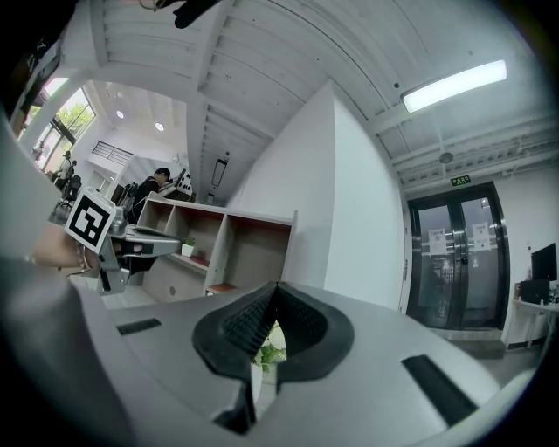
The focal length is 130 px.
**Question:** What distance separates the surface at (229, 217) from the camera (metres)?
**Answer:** 0.475 m

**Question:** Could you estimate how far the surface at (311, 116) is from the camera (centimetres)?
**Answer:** 94.0 cm

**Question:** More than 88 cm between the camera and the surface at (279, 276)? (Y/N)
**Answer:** N

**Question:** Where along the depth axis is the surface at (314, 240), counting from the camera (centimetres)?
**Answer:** 48.8 cm

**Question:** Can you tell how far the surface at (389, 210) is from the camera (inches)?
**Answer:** 36.9 in

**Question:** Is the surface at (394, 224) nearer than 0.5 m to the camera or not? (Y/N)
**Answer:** N

